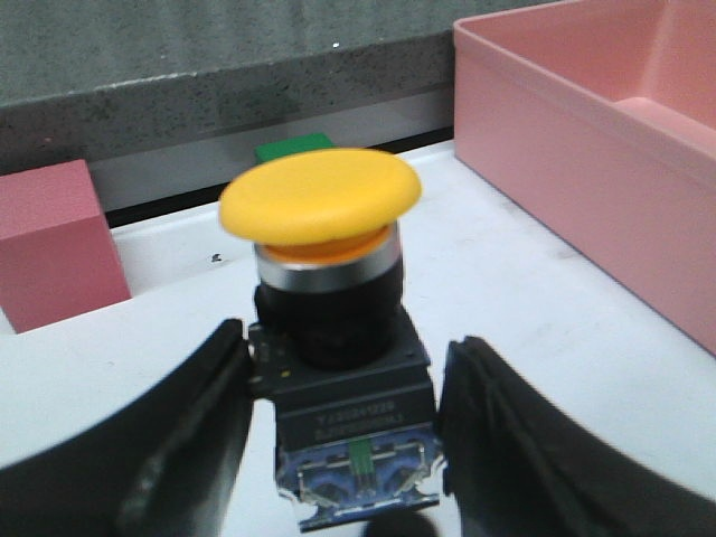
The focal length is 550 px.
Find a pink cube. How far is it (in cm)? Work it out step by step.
Location: (60, 269)
Edge pixels: (25, 171), (70, 316)
Apparent size = √((70 − 25)² + (316 − 171)²) = 152 px
Real size ≈ 8.1 cm
Distance = focal length × real size / apparent size = 550 × 8.1 / 152 = 29.3 cm
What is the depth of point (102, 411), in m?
0.255
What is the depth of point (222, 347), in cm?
10.4
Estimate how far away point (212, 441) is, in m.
0.090
